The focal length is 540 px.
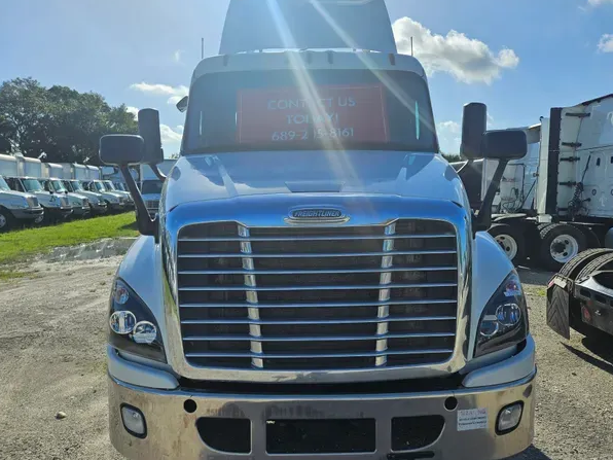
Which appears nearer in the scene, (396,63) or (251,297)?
(251,297)

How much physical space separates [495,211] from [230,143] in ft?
41.3

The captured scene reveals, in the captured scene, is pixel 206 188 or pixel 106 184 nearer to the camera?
pixel 206 188

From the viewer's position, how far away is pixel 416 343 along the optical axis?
2715 millimetres

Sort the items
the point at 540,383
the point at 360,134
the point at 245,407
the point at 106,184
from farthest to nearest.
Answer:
1. the point at 106,184
2. the point at 540,383
3. the point at 360,134
4. the point at 245,407

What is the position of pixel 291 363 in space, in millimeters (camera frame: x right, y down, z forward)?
(-74, 661, 2680)

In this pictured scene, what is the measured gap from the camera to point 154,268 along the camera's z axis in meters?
2.86

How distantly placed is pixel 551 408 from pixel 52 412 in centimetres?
382

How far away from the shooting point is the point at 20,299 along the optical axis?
26.4ft

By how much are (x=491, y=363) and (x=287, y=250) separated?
1.17 meters

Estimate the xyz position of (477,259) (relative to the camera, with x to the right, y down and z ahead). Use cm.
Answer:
(92, 16, 288)

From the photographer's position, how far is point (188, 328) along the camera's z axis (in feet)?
8.73

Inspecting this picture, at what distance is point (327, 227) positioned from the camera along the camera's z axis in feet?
8.45

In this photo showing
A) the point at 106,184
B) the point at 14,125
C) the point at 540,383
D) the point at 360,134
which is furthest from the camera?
the point at 14,125

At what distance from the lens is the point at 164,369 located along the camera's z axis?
105 inches

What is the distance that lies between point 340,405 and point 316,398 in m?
0.12

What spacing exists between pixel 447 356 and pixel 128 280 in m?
1.69

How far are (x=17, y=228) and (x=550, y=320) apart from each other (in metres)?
20.4

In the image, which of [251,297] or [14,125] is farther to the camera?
[14,125]

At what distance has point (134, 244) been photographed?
3.30m

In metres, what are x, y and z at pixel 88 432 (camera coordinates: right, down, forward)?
(-1.53, 1.42, 3.82)

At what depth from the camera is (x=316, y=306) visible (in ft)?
8.65

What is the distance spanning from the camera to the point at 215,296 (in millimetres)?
2649
